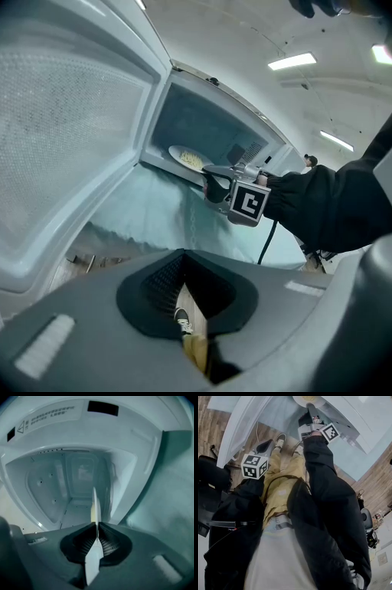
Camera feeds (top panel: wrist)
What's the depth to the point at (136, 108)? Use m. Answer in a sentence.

Along the camera's viewing axis, the point at (136, 108) is 0.151 m out.

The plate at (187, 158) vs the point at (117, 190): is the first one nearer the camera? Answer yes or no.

no

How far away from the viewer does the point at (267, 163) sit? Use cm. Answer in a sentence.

From the viewpoint of this photo, the point at (267, 163) is 29.7 cm away.

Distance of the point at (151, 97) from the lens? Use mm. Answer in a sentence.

The distance between the lens and the point at (151, 97) is 163 mm.

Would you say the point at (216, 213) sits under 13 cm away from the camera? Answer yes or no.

no

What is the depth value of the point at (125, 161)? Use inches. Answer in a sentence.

The distance from the camera to the point at (125, 161) is 8.0 in.

